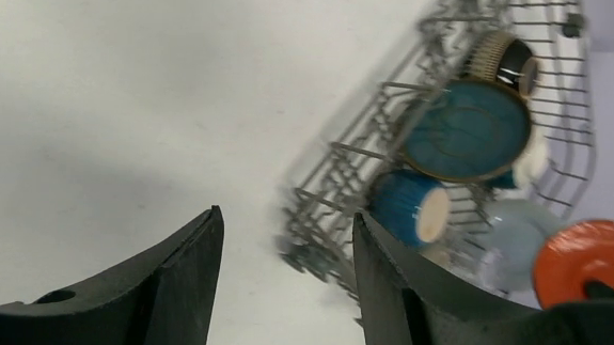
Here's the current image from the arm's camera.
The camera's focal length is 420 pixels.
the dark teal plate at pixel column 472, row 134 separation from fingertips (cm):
35.9
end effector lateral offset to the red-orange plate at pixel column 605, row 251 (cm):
26.9 right
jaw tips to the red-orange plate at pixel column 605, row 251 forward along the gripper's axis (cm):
9.7
